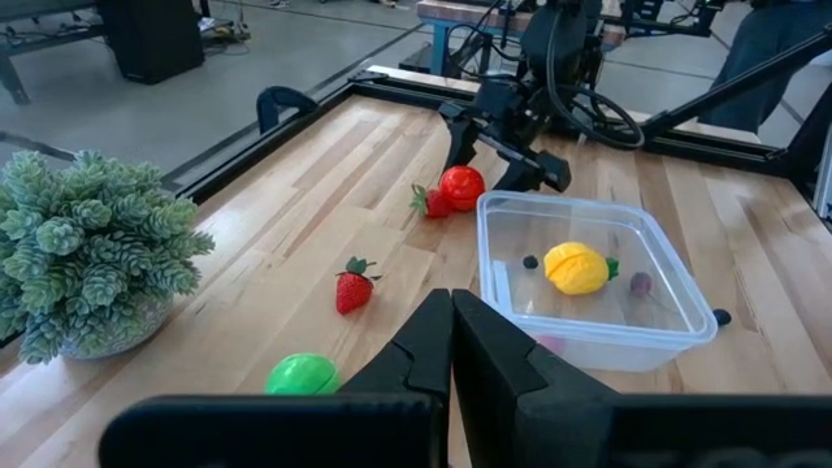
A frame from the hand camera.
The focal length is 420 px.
(1) When the yellow fruit seen at [579, 268] is moved to the red tomato seen at [463, 182], is the motion up or down in the image?
Solution: up
(2) With respect to the strawberry seen at [354, 291], does the red tomato seen at [463, 182] appear down or up in the frame?
Solution: up
(3) To get to the strawberry seen at [354, 291], must the yellow fruit seen at [579, 268] move right or left in the picture?
Solution: left
(4) In the frame, is the red tomato seen at [463, 182] right or left of the jaws?
Solution: right
(5) Would the gripper's fingertips be past the yellow fruit seen at [579, 268] after a 0.6 m push forward? Write 1 for yes and 0 for no.
Solution: 1
